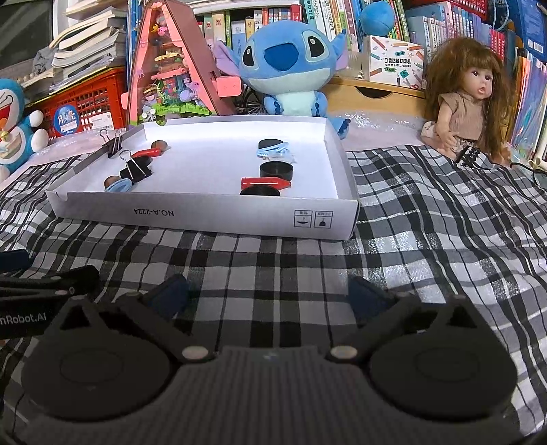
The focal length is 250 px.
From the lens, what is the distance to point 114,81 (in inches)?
15.27

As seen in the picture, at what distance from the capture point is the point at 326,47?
0.986ft

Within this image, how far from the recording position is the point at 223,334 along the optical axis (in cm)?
12.4

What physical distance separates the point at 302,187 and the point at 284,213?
0.253ft

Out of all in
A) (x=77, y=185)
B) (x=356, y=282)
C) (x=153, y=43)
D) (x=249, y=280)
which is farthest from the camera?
(x=153, y=43)

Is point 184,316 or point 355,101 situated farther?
point 355,101

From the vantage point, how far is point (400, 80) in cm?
39.8

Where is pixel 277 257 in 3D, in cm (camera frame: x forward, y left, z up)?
(17.0, -0.5, -2.6)

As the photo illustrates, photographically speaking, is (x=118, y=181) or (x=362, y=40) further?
(x=362, y=40)

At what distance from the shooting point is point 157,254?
171 mm

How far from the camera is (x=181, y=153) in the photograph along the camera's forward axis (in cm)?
31.3

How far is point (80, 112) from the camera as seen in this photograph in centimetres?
42.7

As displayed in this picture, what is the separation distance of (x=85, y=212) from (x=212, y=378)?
22.2cm

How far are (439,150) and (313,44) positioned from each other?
0.240m

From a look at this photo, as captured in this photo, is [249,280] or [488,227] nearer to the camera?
[249,280]

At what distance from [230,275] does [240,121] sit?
262 millimetres

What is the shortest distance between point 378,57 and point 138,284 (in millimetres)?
505

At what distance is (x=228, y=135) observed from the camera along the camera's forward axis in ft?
1.169

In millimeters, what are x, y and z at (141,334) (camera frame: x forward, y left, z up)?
(65, 39, -36)

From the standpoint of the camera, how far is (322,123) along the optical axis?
1.127 feet

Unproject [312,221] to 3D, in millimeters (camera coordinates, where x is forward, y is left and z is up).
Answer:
(174, -29, -2)

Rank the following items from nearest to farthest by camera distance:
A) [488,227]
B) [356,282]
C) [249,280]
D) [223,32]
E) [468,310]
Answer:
[468,310] → [356,282] → [249,280] → [488,227] → [223,32]

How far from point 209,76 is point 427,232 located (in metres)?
0.364
